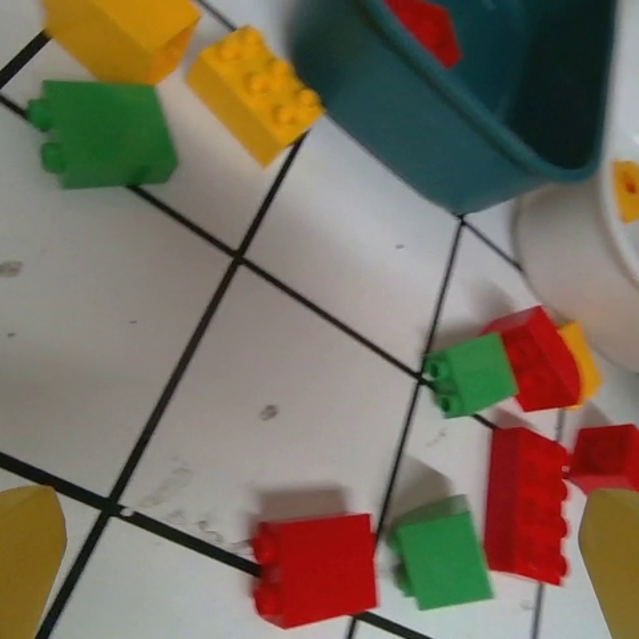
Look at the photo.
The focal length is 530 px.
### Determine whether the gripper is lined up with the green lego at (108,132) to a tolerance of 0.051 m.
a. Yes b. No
b

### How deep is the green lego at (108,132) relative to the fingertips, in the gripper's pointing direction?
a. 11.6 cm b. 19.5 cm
a

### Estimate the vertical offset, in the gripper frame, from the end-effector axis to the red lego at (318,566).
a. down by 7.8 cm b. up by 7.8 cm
a

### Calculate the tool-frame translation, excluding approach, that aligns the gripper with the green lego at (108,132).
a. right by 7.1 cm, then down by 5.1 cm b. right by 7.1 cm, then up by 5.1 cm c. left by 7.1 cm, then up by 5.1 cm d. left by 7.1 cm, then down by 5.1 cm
c

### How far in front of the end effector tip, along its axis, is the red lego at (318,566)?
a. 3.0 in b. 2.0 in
b

